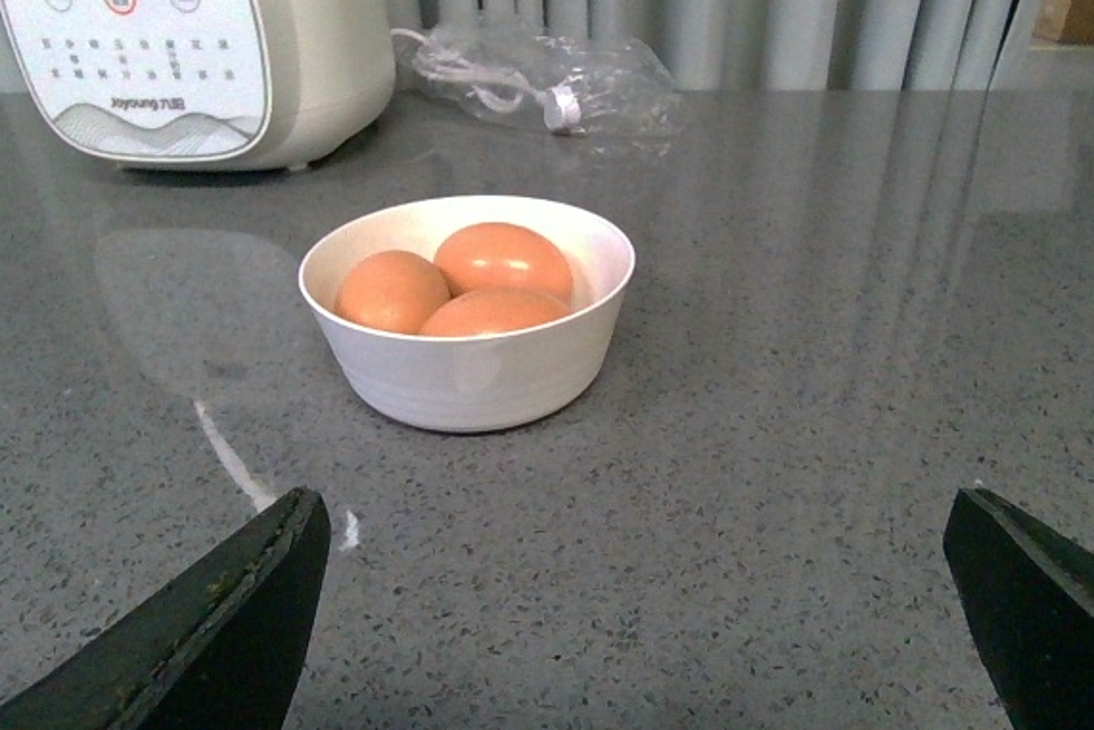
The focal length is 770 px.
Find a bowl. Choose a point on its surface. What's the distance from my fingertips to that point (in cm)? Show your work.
Where the fingertips would meet: pixel (620, 510), depth ≈ 10.0 cm
Bowl: pixel (506, 378), depth ≈ 23.6 cm
Ahead = object depth − fingertip depth = 23.6 − 10.0 = 13.6 cm
Right of the fingertips ≈ -2.5 cm
Down from the fingertips ≈ -1.0 cm
Straight-line distance = √(ahead² + right² + down²) = √(13.6² + (-2.5)² + (-1.0)²) = 13.9 cm
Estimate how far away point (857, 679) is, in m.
0.180
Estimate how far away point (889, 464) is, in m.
0.245
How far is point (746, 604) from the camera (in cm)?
19.9
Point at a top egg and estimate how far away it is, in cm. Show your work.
Pixel: (493, 253)
Edge pixels: (435, 256), (567, 265)
Size in the image = √((567 − 435)² + (265 − 256)²) = 132 px
True size ≈ 5.2 cm
Depth = focal length × true size ÷ size in the image = 770 × 5.2 ÷ 132 = 30.3 cm
